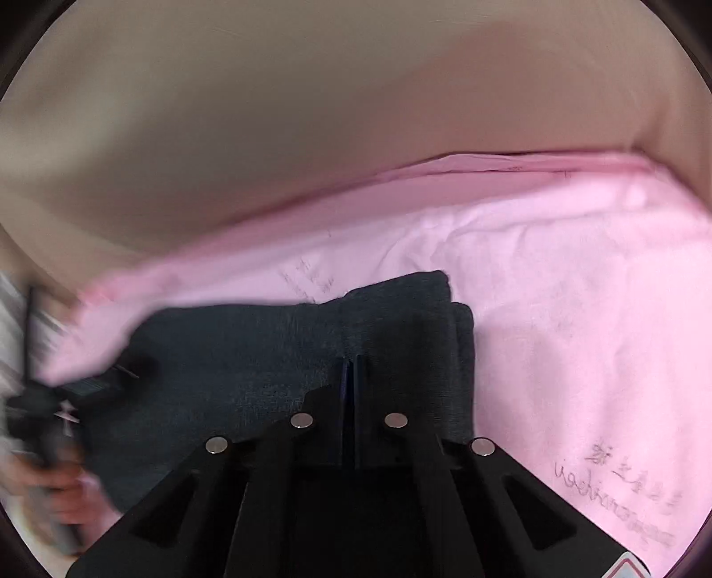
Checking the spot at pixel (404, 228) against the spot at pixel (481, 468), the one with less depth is the spot at pixel (481, 468).
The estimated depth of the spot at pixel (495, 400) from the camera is 12.5 centimetres.
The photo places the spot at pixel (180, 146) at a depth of 14.4 centimetres.
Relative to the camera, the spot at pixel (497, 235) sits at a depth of 18.2 centimetres.
